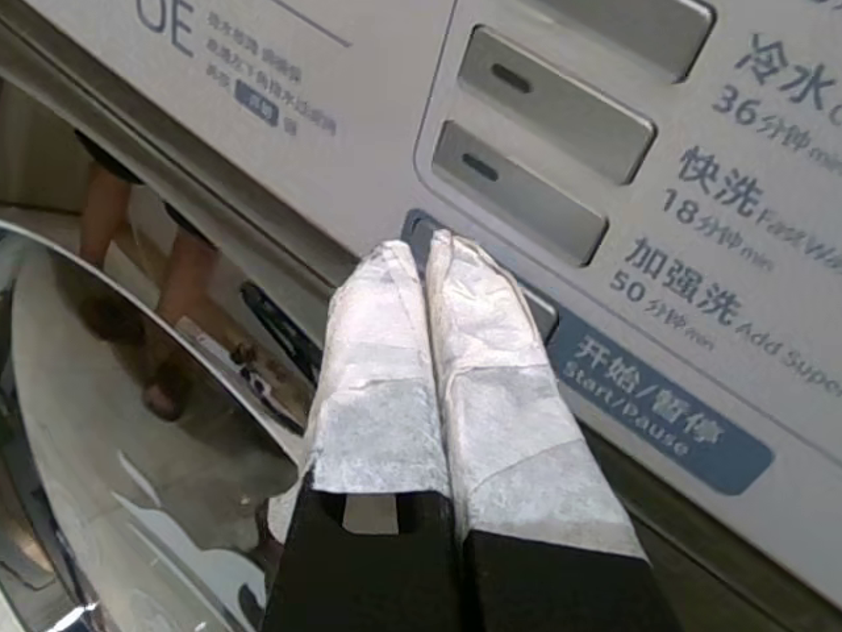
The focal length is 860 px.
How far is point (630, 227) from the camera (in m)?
0.123
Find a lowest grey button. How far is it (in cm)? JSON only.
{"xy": [596, 131], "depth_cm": 11.7}
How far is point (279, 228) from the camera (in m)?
0.165
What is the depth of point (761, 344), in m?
0.120
